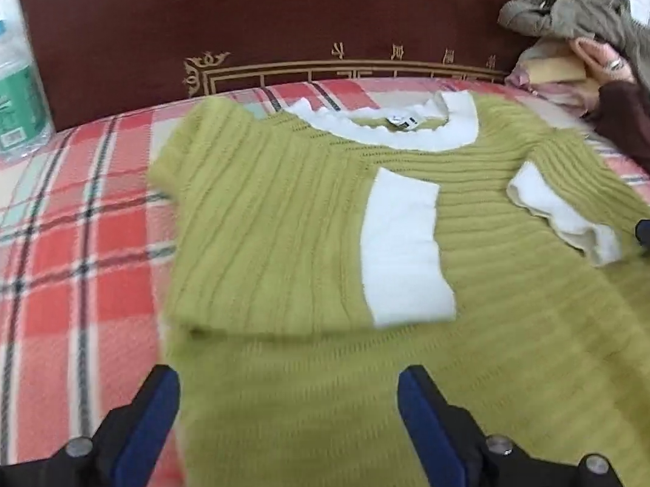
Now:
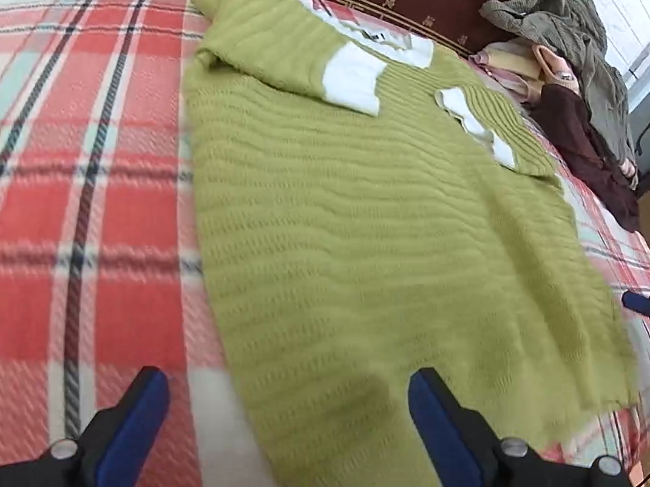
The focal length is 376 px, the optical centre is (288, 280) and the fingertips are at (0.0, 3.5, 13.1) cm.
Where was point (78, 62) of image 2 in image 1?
[36, 353]
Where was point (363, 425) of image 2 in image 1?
out of view
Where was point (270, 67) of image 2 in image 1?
[279, 308]
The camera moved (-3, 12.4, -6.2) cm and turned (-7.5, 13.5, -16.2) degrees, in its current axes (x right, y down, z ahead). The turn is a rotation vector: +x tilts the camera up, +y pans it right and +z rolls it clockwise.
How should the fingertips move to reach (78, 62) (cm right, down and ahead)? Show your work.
In image 1: (36, 353)
Lens distortion: large, but it has little effect on this depth
Without the rotation = (36, 353) rotated by (7.5, -13.5, 16.2) degrees = (-123, 211)
Parallax in x = -123 - 78 = -201 px
Pixels from centre = -123 - 288 = -411 px
Depth = (focal length · move right - pixels from centre · move ahead) / parallax = (376 · (-3) - (-411) · (-6.2)) / (-201) = (-1128 - 2548.2) / (-201) = -3676.2 / (-201) = 18.3 cm
Right of the camera ≈ -13.5 cm
Down from the camera ≈ -14.0 cm
Offset = (right, down, depth) - fingertips = (-13.5, -14.0, 18.3) - (0.0, 3.5, 13.1) = (-13.5, -17.5, 5.2) cm
Between the fingers? no
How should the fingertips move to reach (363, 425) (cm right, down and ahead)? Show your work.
In image 1: out of view, so can't triangulate
Depth by eye ≈ 12.6 cm
Right of the camera ≈ 2.7 cm
Down from the camera ≈ 5.2 cm
Offset = (right, down, depth) - fingertips = (2.7, 5.2, 12.6) - (0.0, 3.5, 13.1) = (2.7, 1.7, -0.5) cm
Between the fingers? maybe
